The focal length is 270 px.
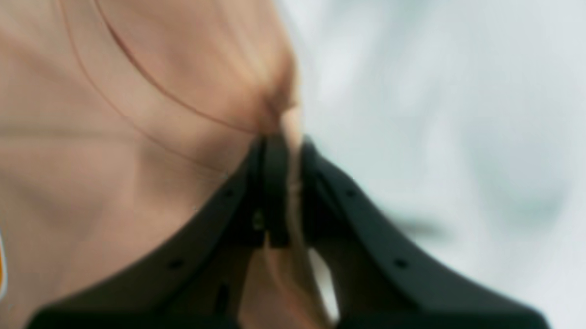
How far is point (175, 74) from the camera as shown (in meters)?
0.124

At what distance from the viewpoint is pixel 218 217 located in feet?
0.239

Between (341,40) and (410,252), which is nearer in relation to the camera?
(410,252)

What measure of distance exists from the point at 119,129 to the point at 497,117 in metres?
0.171

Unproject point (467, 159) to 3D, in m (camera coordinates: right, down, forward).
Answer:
(0.074, -0.002, 0.113)

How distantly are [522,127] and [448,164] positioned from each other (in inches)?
1.25

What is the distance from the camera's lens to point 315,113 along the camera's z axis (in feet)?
0.392

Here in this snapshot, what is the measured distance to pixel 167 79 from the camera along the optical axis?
4.92 inches

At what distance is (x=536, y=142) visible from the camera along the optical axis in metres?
0.109

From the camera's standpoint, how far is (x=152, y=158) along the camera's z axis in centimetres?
13.1

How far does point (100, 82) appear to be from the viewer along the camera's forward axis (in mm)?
130

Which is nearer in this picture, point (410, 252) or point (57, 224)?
point (410, 252)

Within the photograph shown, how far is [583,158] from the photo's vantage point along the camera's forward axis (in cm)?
10.7

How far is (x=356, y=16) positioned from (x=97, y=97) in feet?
0.419

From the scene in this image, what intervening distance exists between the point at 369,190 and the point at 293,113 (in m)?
0.048

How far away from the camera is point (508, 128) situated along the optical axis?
4.32 inches

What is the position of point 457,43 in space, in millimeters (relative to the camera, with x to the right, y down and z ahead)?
(67, -49, 109)

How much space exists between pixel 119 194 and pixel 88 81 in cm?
5.7

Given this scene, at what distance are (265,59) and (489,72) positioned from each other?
0.301 ft

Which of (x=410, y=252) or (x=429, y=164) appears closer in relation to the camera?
(x=410, y=252)

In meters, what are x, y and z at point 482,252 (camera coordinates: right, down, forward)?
(0.082, 0.038, 0.116)
